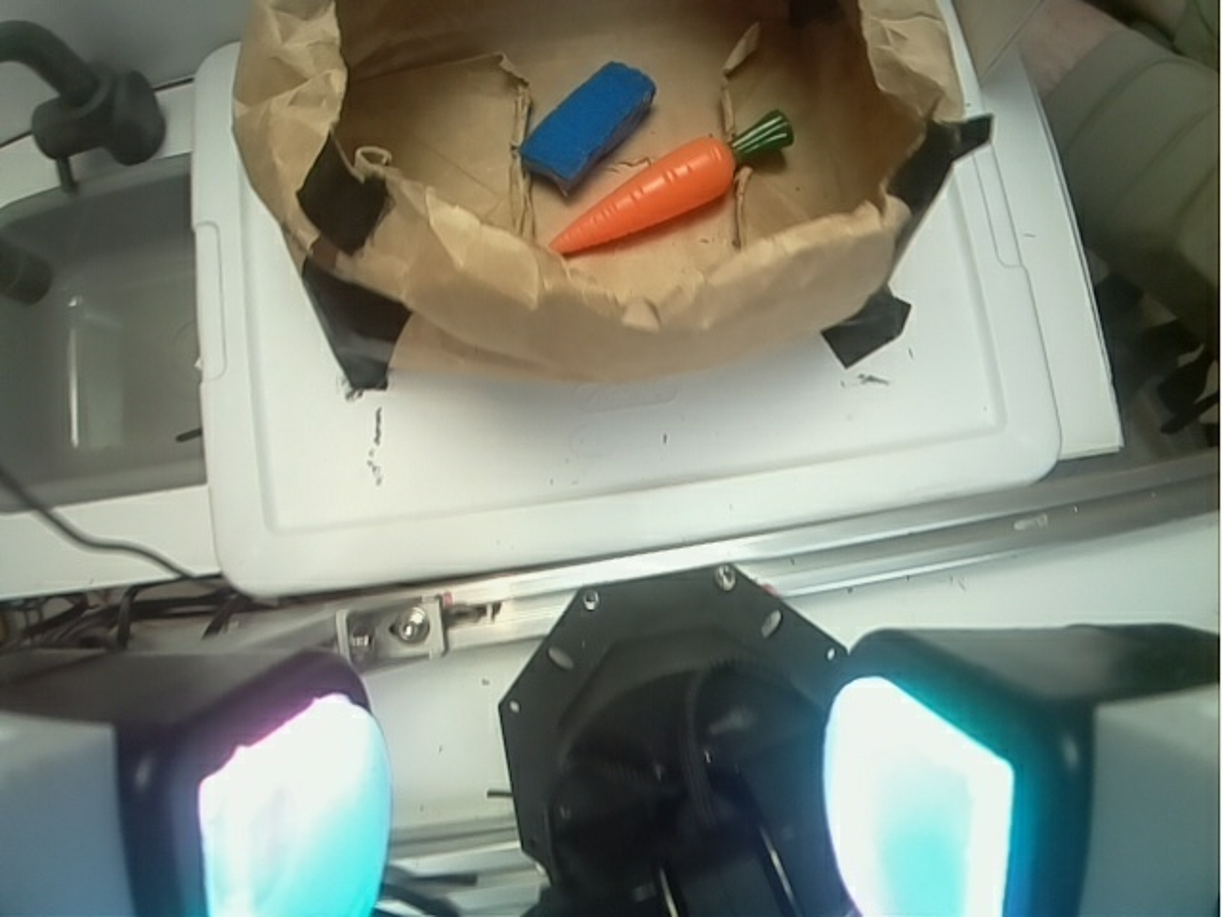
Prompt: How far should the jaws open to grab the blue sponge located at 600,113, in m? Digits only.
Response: 0.033

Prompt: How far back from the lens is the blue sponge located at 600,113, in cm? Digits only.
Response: 29.3

